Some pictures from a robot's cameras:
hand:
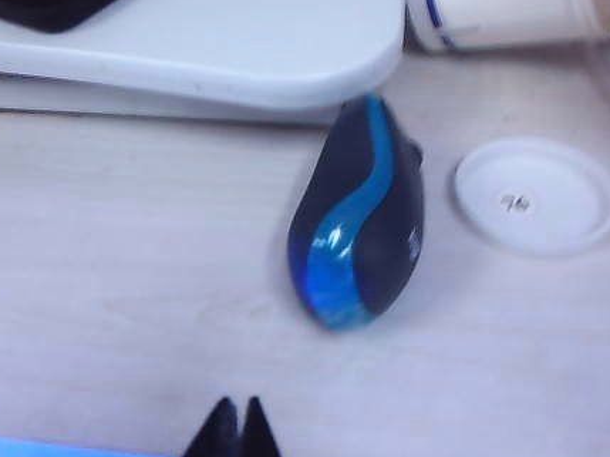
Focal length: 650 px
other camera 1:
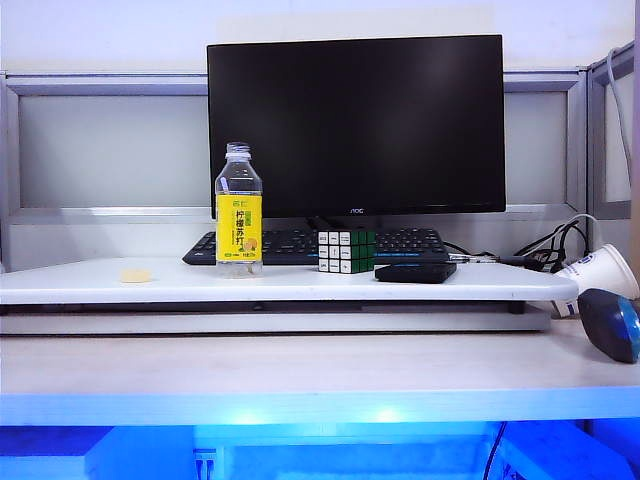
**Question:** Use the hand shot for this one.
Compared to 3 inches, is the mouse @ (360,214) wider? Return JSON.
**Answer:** {"result": false}

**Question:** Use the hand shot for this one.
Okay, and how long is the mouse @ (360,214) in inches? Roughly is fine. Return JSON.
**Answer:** {"result_in": 3}

